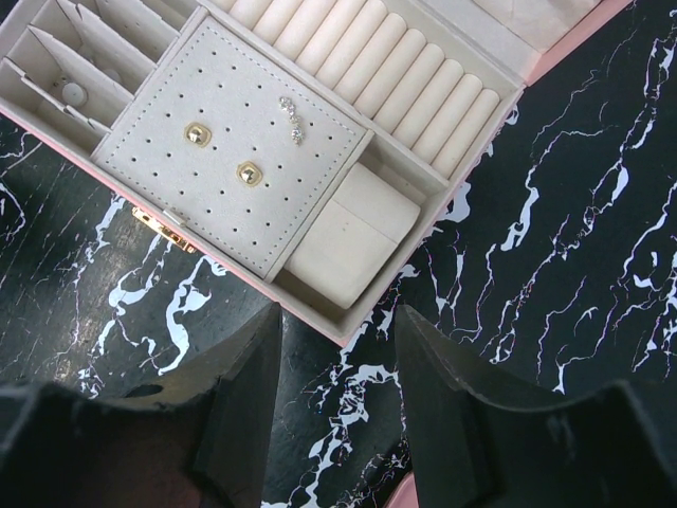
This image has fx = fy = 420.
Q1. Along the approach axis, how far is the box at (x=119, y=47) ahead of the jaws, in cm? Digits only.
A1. 14.0

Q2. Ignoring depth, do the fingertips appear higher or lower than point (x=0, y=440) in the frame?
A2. higher

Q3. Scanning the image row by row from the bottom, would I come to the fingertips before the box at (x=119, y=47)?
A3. yes

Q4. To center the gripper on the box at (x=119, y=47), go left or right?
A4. left

